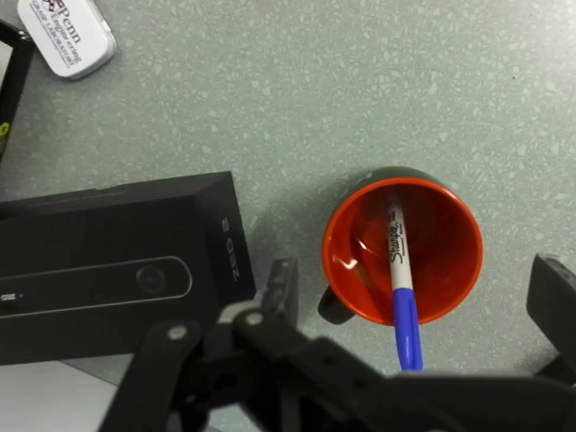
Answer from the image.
Estimate the camera's range to the surface at (527, 251). In inches, please. -> about 12.3 in
Could you check which is nearer to the camera, the surface at (297, 104) or the surface at (399, 174)? -> the surface at (399, 174)
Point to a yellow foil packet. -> yellow foil packet not found
Can the camera see the table right now? (Y/N) -> Y
